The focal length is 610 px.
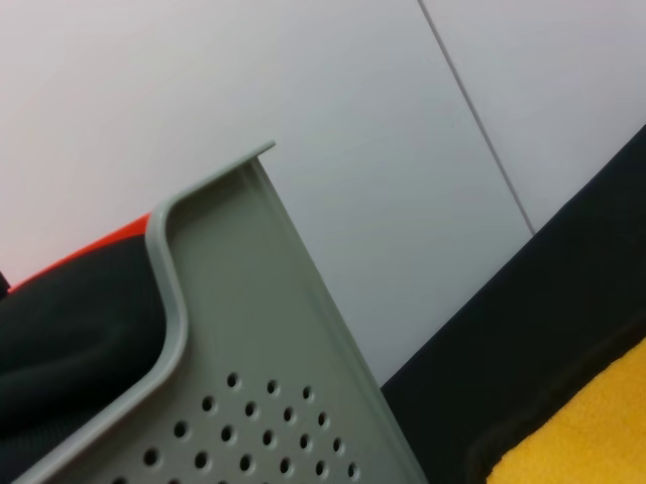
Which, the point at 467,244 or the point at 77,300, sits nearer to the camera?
the point at 77,300

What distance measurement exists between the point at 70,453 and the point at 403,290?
14.75 inches

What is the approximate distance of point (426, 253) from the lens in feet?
1.679

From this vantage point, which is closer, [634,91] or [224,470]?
[224,470]

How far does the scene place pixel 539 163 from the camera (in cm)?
59.4

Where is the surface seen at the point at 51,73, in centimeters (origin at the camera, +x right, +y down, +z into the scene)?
(-16.9, -11.0, 39.5)

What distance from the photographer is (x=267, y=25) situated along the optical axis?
0.468 meters

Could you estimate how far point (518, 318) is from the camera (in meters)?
0.485

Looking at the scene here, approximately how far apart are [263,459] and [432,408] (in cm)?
29.4

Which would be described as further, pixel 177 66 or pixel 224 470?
pixel 177 66

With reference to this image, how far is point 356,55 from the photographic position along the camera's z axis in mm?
505

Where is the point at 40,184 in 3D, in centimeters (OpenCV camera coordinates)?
(-17.3, -3.9, 39.0)

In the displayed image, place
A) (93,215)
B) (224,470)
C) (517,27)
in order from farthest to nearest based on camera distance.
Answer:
(517,27)
(93,215)
(224,470)

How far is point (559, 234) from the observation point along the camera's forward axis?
21.80 inches

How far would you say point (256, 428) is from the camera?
0.587 ft

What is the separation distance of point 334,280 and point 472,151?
7.47 inches

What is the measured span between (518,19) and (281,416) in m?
0.543

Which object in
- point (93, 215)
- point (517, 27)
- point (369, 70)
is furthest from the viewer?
point (517, 27)

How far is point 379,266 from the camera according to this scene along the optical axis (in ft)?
1.597

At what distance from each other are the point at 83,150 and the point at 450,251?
30.0 cm

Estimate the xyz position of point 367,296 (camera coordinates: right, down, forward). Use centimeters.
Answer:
(4.0, 4.0, 47.7)

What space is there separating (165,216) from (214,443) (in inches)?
2.50

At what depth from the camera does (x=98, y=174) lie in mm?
403
